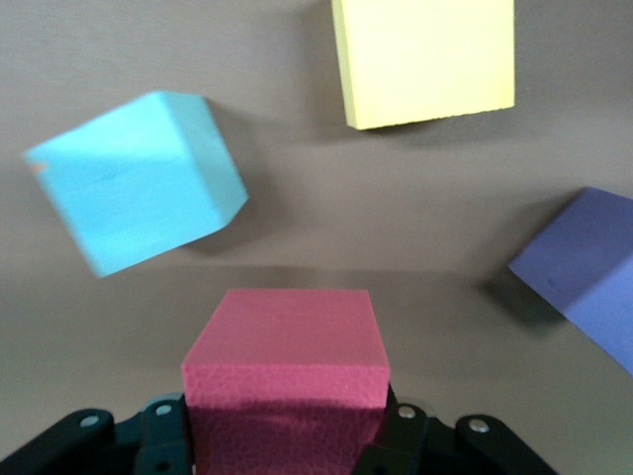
Who's farther from the camera here, point (504, 268) or point (328, 88)? point (504, 268)
How far from point (504, 268) is point (607, 105)? 4.0 inches
Find the distance between point (394, 230) and the camera. 8.6 inches
Is point (387, 253) out past 5 inches from the camera? Reply YES or NO. YES
Depth of point (612, 329) from the viewer? 6.4 inches
How far away from the viewer does point (318, 75) sit? 7.7 inches
What's the z-distance of point (607, 105) from the camera? 7.8 inches
need distance point (318, 75) to point (612, 329) 7.0 inches
